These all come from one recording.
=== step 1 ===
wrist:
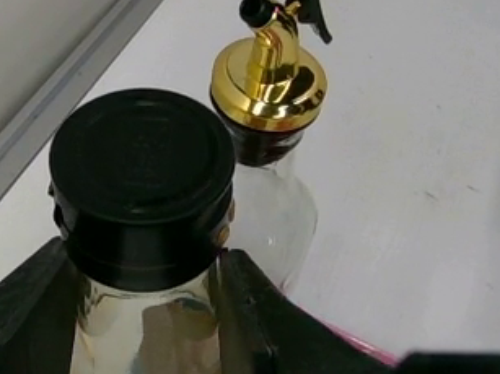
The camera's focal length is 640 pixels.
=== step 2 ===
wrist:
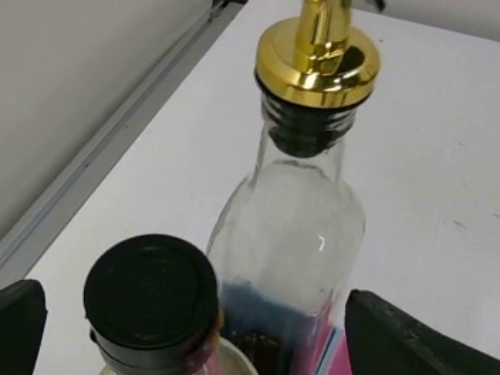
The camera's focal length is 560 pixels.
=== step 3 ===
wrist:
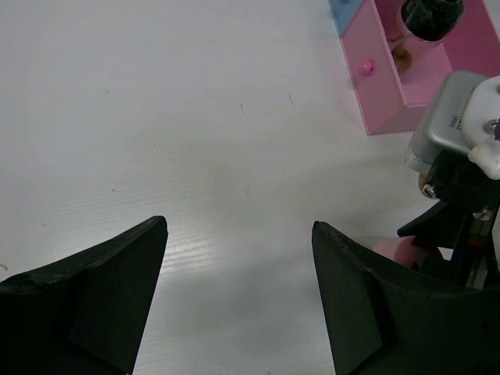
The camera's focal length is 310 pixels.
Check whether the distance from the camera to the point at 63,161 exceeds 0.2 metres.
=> Yes.
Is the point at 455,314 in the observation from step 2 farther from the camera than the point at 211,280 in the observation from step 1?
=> Yes.
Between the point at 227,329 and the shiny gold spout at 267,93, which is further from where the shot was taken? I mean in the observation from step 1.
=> The shiny gold spout at 267,93.
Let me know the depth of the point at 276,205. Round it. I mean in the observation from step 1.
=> 0.23 metres.
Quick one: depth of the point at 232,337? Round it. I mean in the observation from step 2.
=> 0.25 metres.
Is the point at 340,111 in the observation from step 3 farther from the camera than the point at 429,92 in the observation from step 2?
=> No.
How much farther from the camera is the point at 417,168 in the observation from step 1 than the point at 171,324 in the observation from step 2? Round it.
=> 0.41 metres.
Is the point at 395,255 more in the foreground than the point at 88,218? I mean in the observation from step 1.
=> No.
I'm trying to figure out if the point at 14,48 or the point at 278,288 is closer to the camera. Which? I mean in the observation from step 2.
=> The point at 278,288.
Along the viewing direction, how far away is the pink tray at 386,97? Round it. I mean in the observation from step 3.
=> 0.34 metres.
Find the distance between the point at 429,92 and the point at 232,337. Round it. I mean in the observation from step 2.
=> 0.43 metres.
